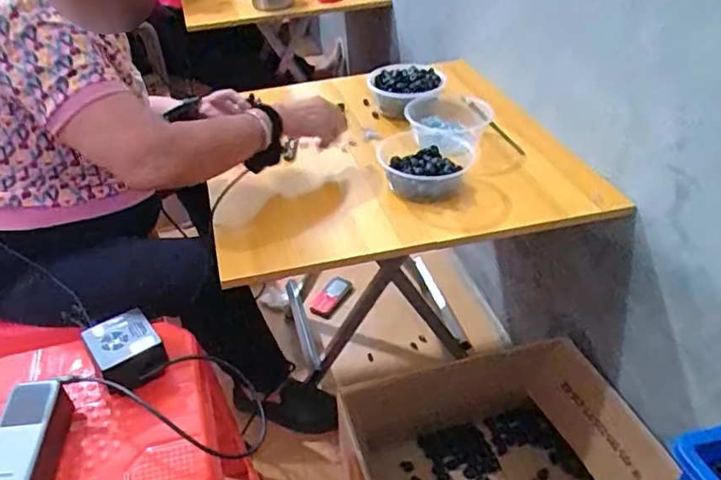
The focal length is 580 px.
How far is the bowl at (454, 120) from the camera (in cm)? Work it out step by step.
Edges: (404, 115), (493, 115)
Real span ≈ 15.8 cm
Span in the image = 493 − 404 = 89 px
Distance = focal length × real span ÷ span in the image = 580 × 15.8 ÷ 89 = 103.0 cm
